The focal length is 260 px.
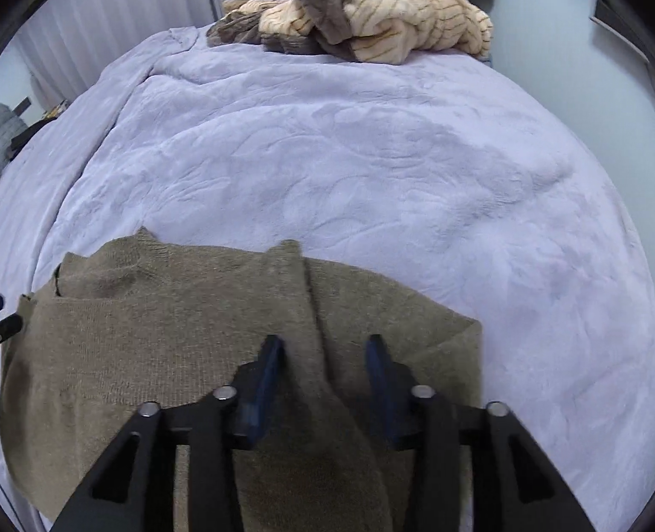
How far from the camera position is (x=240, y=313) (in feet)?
0.380

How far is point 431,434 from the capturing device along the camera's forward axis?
54mm

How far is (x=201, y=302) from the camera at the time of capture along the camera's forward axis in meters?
0.120

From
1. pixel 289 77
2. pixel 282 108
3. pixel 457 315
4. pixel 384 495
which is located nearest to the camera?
pixel 384 495

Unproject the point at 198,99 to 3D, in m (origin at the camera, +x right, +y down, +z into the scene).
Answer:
(-0.139, -0.183, 0.219)

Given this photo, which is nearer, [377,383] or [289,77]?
[377,383]

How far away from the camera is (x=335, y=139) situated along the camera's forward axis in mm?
156

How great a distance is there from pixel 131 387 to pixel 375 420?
12.2cm

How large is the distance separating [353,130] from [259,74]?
0.524 ft

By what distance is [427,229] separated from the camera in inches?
5.15

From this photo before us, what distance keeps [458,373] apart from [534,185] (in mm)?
132

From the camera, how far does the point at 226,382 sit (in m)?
0.100

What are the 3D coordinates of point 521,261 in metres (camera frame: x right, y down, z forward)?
(0.108, -0.004, 0.117)

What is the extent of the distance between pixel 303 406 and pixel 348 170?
12.7cm

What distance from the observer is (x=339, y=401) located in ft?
0.322

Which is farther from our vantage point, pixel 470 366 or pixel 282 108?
pixel 282 108

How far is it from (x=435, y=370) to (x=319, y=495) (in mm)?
73

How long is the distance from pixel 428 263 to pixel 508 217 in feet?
0.206

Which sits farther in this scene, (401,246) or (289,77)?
(289,77)

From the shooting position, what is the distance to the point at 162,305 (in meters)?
0.120

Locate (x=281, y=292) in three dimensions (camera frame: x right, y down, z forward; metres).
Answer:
(-0.021, 0.012, 0.119)

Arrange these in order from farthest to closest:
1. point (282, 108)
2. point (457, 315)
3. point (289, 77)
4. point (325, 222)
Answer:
point (289, 77) → point (282, 108) → point (325, 222) → point (457, 315)

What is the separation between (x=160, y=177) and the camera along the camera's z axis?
16.7 cm
